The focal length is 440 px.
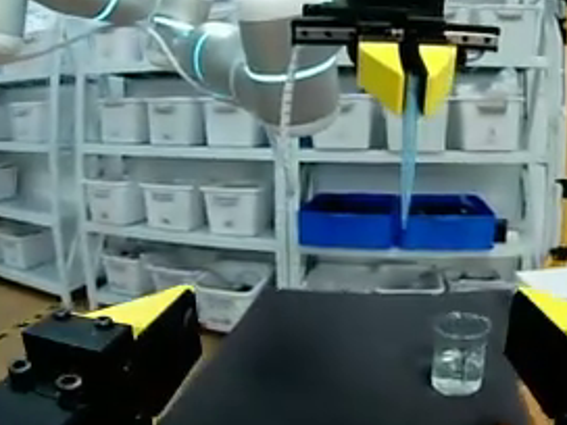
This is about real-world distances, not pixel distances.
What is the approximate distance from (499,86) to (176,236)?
162.3 centimetres

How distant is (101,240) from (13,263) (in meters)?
0.767

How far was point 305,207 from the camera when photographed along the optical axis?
204.9cm

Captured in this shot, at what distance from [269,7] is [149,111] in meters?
1.904

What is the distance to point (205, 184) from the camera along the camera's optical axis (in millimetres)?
2123

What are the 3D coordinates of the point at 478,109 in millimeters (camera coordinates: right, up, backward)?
(795, 412, -1638)

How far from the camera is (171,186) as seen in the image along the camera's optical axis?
2.109 metres

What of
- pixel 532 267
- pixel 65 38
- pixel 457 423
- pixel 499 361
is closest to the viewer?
pixel 457 423

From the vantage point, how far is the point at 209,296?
1998mm

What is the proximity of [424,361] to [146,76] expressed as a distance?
2321 mm

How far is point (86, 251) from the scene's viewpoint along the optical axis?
233.4cm

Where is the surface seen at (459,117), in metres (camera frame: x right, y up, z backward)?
(0.727, 0.384, -1.685)

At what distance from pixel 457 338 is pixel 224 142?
1754mm

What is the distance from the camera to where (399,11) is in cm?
25.0

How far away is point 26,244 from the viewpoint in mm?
2537

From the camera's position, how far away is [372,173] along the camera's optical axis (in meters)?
2.357

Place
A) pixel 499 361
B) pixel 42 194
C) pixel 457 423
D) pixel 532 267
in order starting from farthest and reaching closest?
pixel 42 194 > pixel 532 267 > pixel 499 361 > pixel 457 423

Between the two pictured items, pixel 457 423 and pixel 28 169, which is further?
pixel 28 169

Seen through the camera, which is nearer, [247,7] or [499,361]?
[247,7]

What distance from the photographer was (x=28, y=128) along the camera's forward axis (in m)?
2.283

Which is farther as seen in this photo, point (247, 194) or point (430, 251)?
point (247, 194)

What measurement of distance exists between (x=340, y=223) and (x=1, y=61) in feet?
5.108

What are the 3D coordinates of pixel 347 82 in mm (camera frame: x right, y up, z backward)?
(319, 664, -2157)
